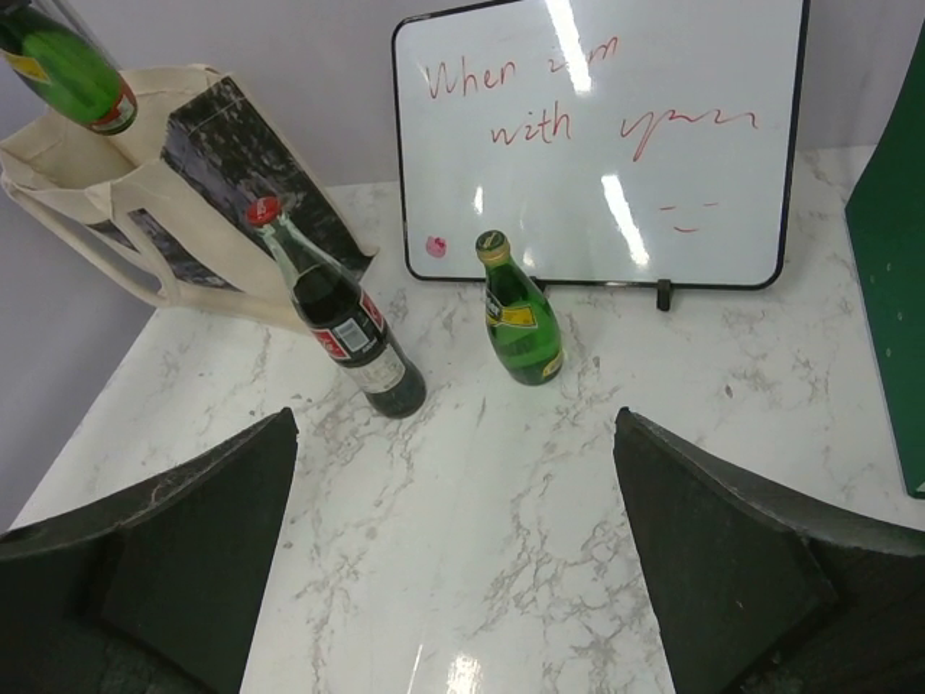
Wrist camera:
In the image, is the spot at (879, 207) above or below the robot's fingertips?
In the image, the spot at (879, 207) is above the robot's fingertips.

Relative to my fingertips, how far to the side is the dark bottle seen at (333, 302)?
10.4 cm left or so.

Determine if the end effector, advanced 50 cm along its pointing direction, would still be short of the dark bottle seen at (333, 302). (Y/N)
N

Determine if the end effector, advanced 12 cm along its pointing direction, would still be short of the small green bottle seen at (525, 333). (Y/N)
Y

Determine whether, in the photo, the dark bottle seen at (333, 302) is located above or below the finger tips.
The dark bottle seen at (333, 302) appears above the finger tips in the photo.

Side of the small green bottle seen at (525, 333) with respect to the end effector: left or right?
Right, I think.

